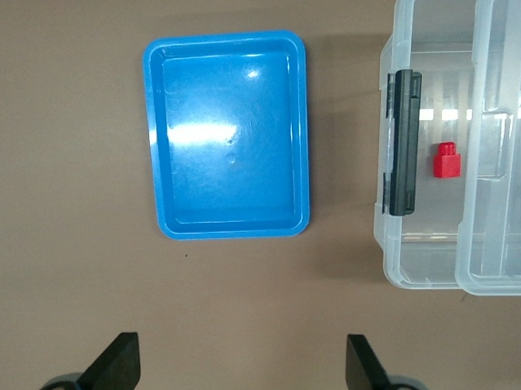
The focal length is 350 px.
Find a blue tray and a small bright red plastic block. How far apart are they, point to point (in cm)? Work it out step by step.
Blue tray: at (226, 95), depth ≈ 59.7 cm
Small bright red plastic block: at (446, 161), depth ≈ 56.5 cm
Gap in the image plane ≈ 37.7 cm
Depth gap = 59.7 - 56.5 = 3.2 cm
Total distance = sqrt(gap in the image plane^2 + depth gap^2) = sqrt(37.7^2 + 3.2^2) = 37.8 cm
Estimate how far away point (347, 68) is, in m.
0.582
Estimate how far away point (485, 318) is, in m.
0.650
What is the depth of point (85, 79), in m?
0.599
